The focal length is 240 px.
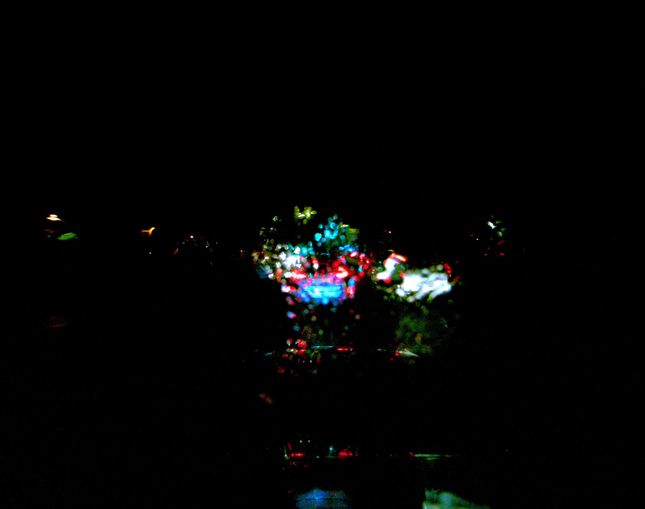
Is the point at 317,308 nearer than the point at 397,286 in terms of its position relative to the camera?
Yes

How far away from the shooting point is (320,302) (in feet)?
20.1

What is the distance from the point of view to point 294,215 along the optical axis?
56.6 feet

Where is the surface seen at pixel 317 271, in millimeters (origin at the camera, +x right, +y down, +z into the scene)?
(-236, 457, 6255)

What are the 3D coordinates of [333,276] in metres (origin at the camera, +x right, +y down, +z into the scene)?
(0.16, 0.59, 6.28)

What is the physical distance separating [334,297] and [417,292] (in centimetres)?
250

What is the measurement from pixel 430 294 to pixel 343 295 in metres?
2.60

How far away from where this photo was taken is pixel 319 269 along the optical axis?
6.27 metres

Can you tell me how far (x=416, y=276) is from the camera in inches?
272

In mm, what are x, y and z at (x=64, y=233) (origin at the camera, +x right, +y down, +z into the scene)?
(-10904, -801, 10011)

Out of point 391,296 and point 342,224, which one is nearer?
point 391,296

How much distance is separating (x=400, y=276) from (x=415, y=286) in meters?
0.49

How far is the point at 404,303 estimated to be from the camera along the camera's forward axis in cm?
697

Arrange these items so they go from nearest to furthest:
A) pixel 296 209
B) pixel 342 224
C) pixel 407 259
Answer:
1. pixel 407 259
2. pixel 296 209
3. pixel 342 224

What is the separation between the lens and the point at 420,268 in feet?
22.7

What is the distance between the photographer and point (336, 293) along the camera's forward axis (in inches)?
244

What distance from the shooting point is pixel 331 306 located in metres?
6.12

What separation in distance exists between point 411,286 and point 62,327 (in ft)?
28.1

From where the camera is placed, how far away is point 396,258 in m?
7.02

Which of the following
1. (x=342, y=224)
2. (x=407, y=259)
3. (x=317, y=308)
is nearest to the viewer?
(x=317, y=308)

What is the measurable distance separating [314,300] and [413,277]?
9.60ft

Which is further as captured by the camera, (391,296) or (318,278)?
(391,296)

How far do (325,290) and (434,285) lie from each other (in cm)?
318
